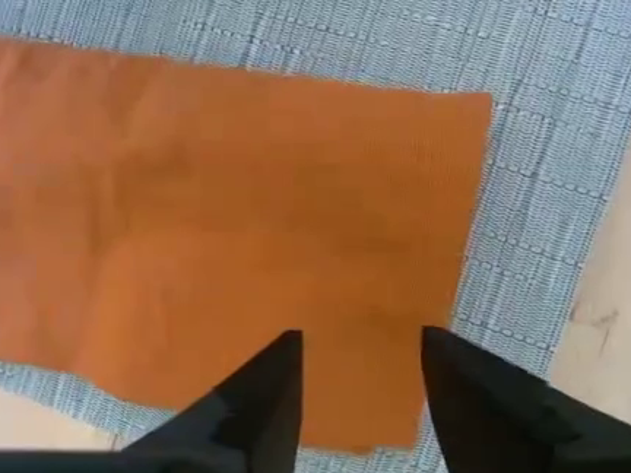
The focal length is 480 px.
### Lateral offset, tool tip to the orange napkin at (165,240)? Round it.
Something like 7 cm to the left.

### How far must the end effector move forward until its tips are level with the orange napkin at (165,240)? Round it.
It's 8 cm.

